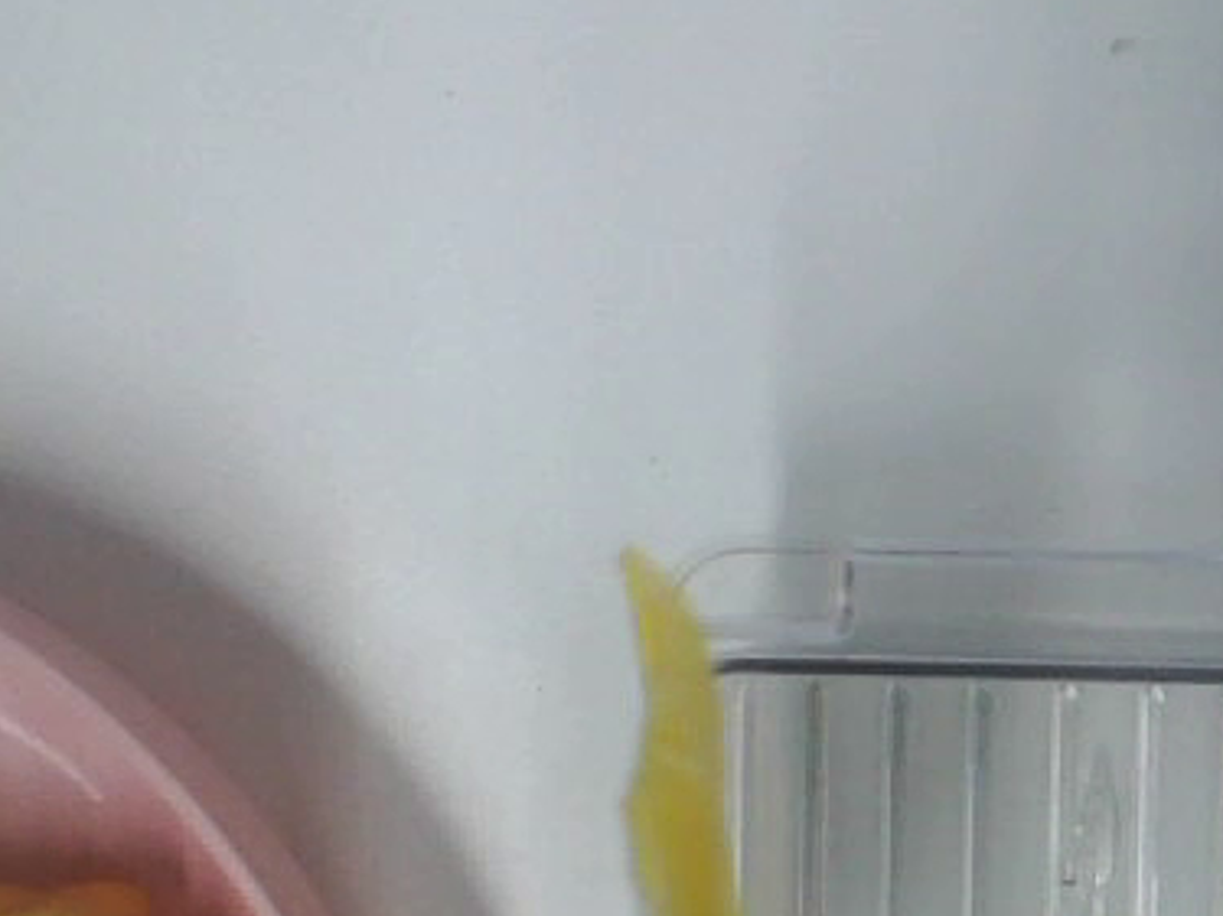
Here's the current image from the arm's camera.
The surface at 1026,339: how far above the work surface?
roughly 0.0 in
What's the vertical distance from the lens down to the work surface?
roughly 8.4 in
